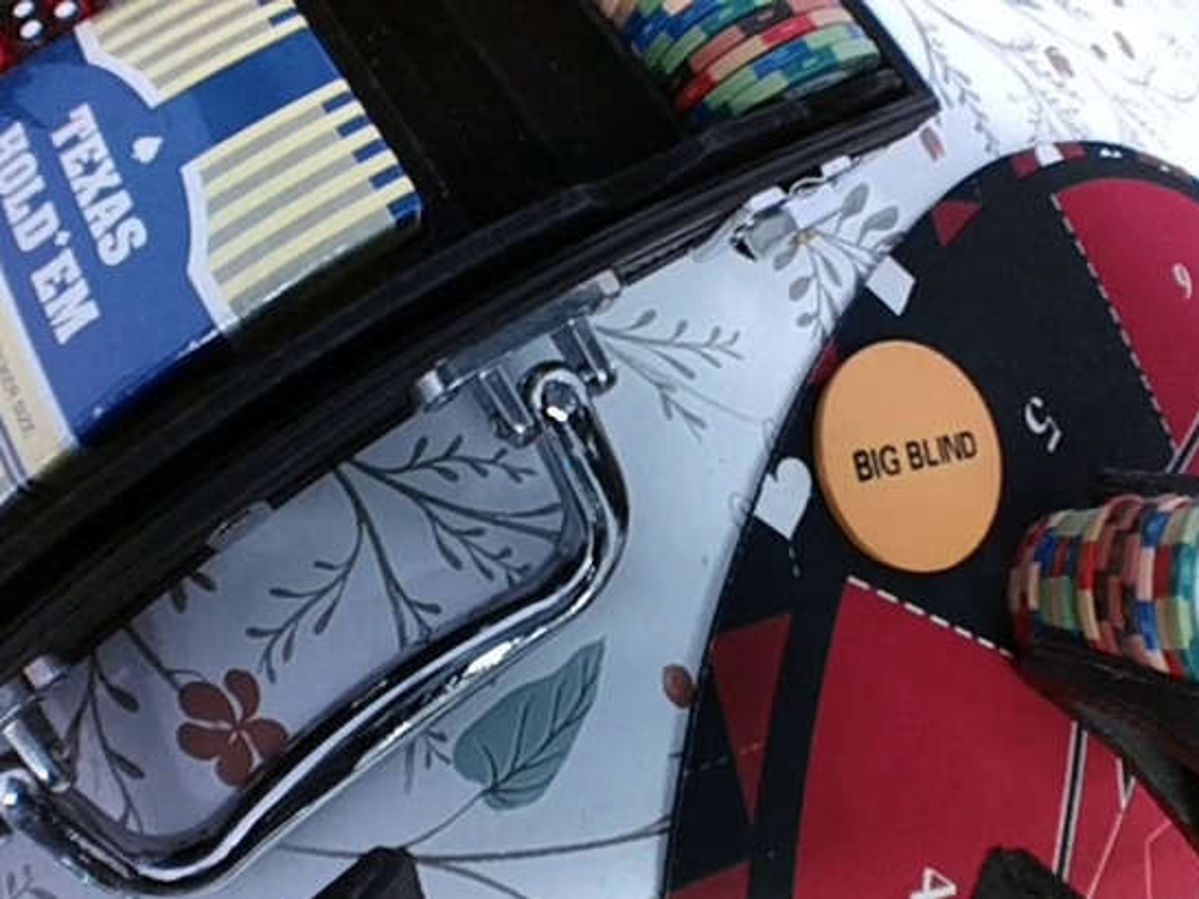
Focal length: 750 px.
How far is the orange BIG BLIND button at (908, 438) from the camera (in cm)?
15.8
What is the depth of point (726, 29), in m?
0.104
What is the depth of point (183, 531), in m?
0.073
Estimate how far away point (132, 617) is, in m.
0.092
